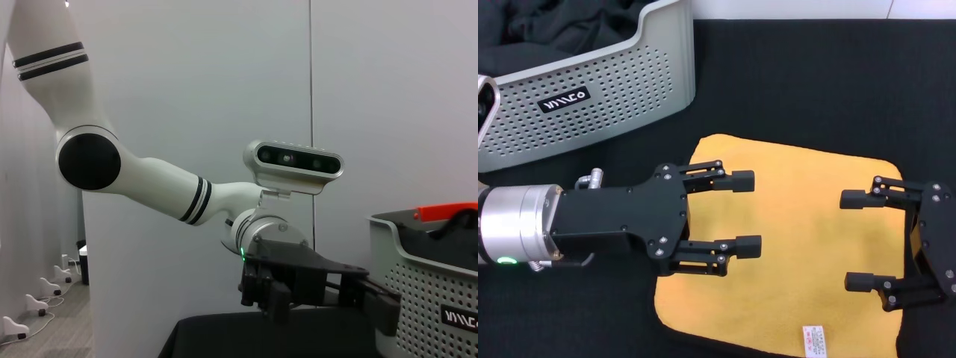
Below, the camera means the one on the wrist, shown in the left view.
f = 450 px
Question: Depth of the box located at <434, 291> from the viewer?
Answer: 507 mm, roughly.

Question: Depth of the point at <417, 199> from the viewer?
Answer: 813 mm, roughly.

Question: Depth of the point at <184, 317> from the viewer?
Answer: 798 mm, roughly.

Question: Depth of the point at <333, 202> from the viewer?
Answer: 800 mm, roughly.

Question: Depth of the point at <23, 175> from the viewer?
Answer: 2193 mm, roughly.

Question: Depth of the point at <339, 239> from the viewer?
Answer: 807 mm, roughly.

